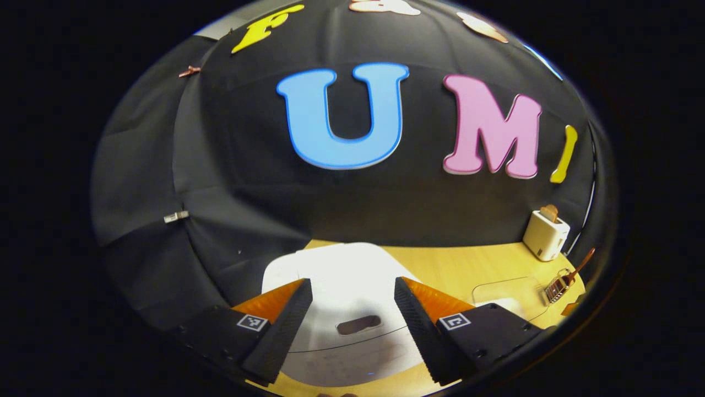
Q: Which lies at the greater depth: the spot at (494,264) or the spot at (397,128)?
A: The spot at (494,264)
Q: How much distance separates the camera from the spot at (437,109)?
A: 326 mm
Q: How far is the spot at (330,105) located from the spot at (283,239)?
A: 570 mm
Q: Has the spot at (498,214) got more than 250 mm of space between it and the camera?
A: Yes
Q: please estimate depth for the spot at (330,105)
A: 365 mm
Q: What is the distance between the spot at (494,264) and the spot at (437,109), measured point to point?
A: 596 mm
Q: What's the camera depth reading for the spot at (283,239)?
A: 660 mm
